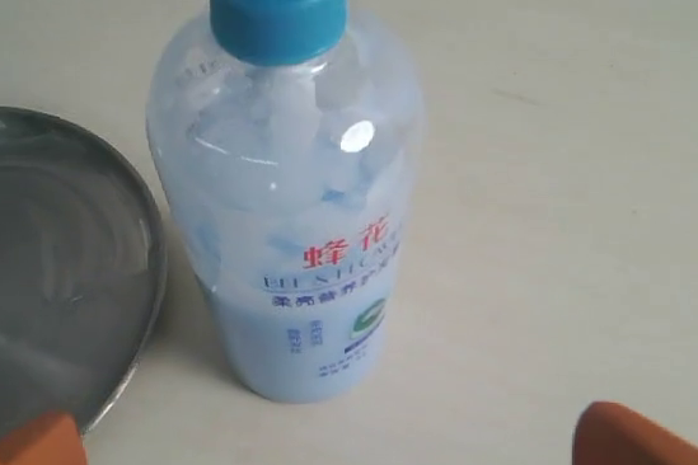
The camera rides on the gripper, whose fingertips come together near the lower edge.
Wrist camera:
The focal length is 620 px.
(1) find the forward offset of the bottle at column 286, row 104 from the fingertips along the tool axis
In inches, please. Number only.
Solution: 3.1
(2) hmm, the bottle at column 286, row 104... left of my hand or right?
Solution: left
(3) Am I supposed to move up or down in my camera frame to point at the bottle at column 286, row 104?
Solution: up
